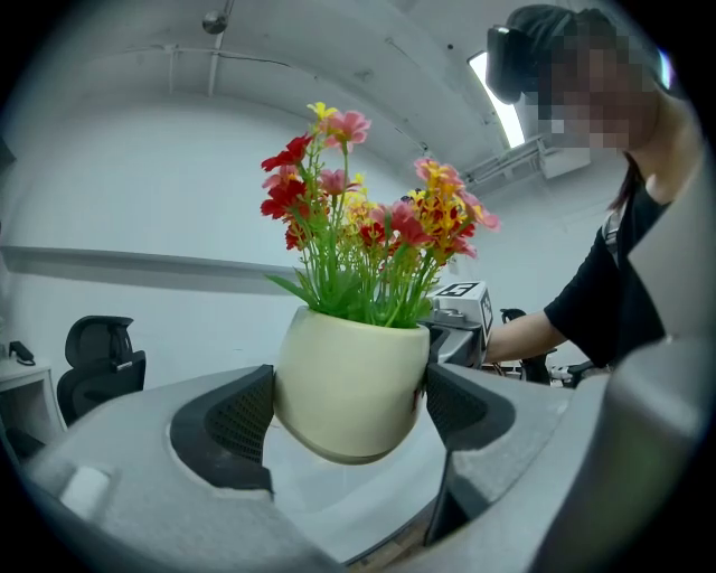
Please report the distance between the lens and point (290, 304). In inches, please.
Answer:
43.3
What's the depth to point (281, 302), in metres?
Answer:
1.068
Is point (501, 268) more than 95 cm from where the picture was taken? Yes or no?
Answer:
Yes
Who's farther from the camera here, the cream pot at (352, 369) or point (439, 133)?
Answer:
point (439, 133)
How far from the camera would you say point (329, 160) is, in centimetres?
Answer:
135.6
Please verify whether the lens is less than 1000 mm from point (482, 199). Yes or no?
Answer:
No
